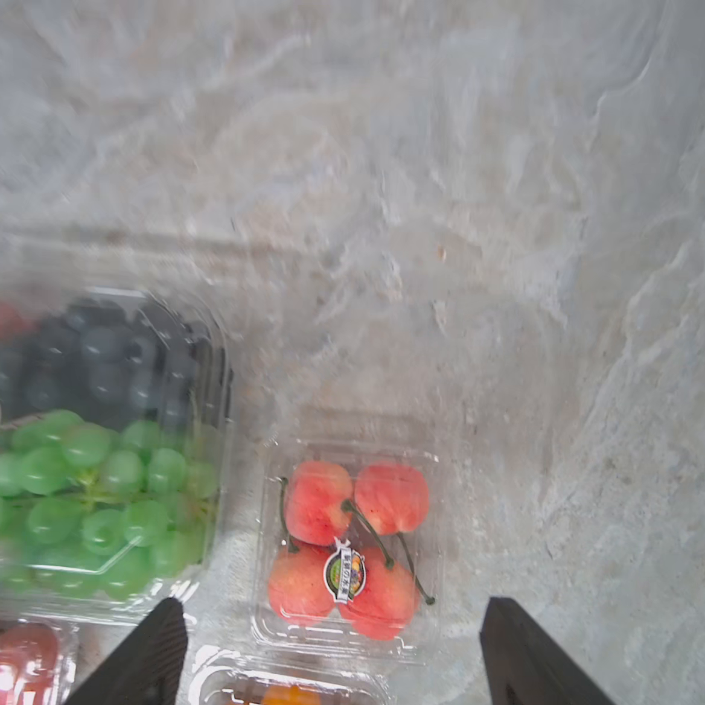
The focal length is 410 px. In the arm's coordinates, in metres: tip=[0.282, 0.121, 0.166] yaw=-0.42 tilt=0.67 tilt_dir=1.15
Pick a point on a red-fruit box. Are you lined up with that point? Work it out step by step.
Red-fruit box: at (344, 584)
Spot straight below the gripper: (335, 539)
Gap right in the picture ≈ 0.005 m
Gap up in the picture ≈ -0.019 m
Picture right, in the arm's axes = (cos(yaw), sin(yaw)) = (cos(-0.42), sin(-0.42)) = (0.913, -0.408)
Picture up, in the arm's axes = (-sin(yaw), cos(yaw)) = (0.408, 0.913)
Move = gap right · picture right + gap up · picture up = 0.005 · (0.913, -0.408) + (-0.019) · (0.408, 0.913) = (-0.003, -0.019) m
Target = tip + move = (0.282, 0.121) + (-0.003, -0.019) = (0.279, 0.102) m
Length of the move = √((-0.003)² + (-0.019)²) = 0.019 m
Lined up (within 0.02 m)? 0.019 < 0.02, so yes
